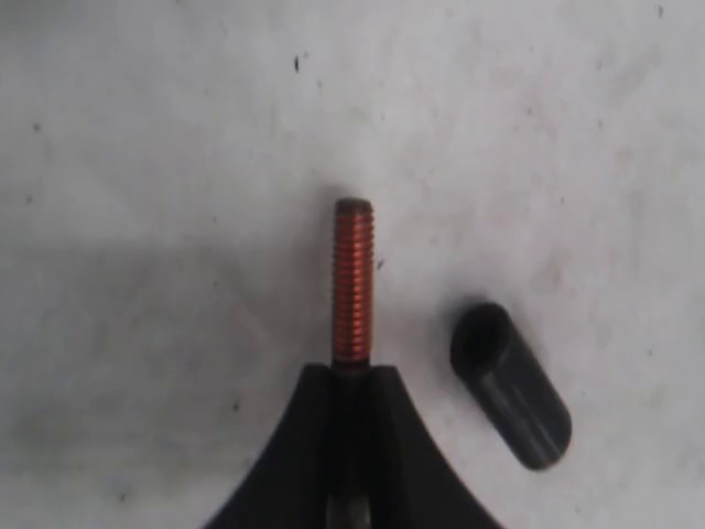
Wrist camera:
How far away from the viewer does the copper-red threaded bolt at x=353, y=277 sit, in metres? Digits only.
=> 0.113
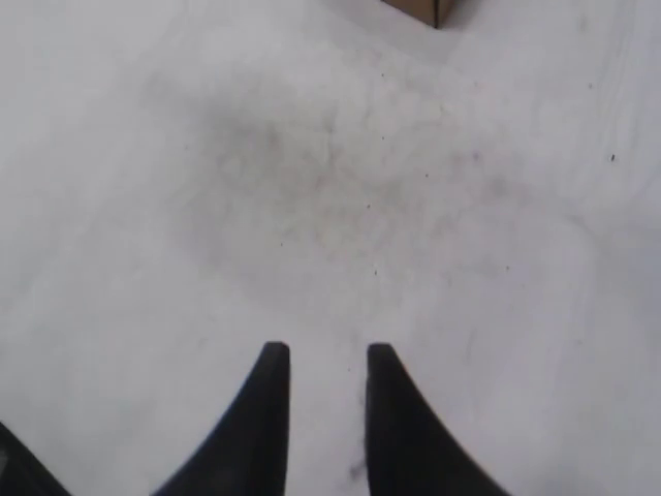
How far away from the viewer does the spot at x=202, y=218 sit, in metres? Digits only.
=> 0.361
